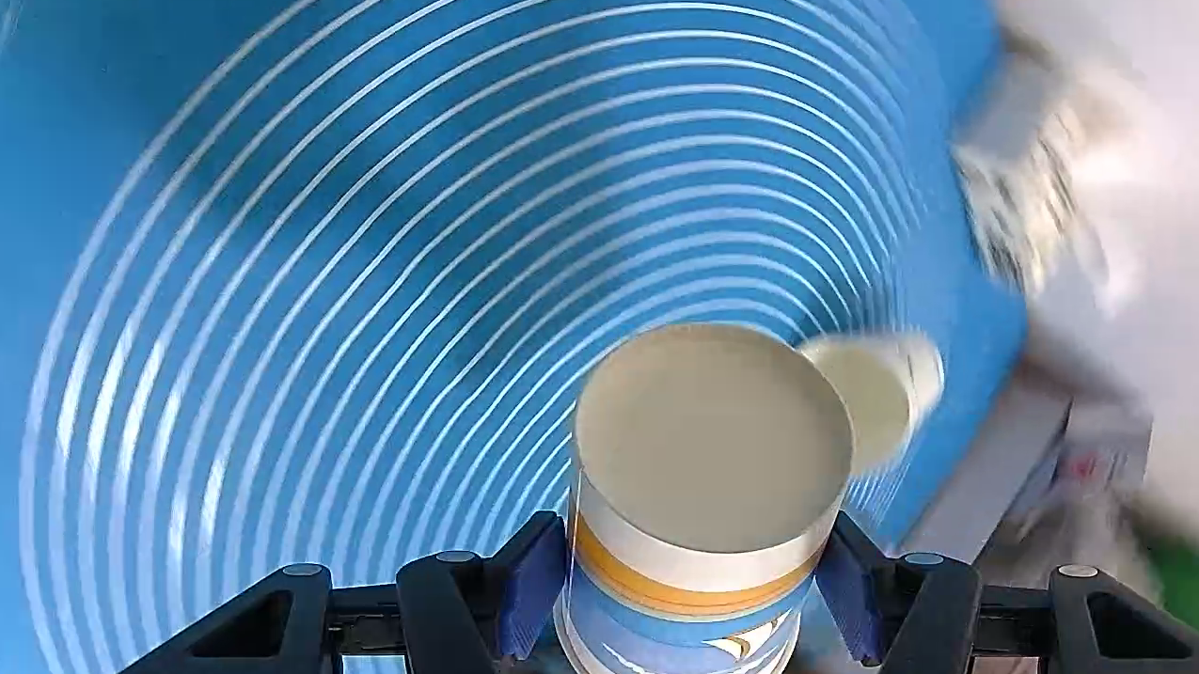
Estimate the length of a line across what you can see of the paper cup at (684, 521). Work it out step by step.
Real size ≈ 4.3 cm
Opposite edges: (568, 510), (828, 536)
Size in pixels = √((828 − 568)² + (536 − 510)²) = 261 px
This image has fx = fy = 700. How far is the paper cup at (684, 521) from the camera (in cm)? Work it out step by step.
Depth = focal length × real size / size in pixels = 700 × 4.3 / 261 = 11.5 cm
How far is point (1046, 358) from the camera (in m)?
0.665
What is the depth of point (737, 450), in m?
0.114
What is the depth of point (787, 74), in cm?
23.4
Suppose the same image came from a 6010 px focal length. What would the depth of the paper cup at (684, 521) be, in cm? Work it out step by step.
Depth = focal length × real size / size in pixels = 6010 × 4.3 / 261 = 99.0 cm
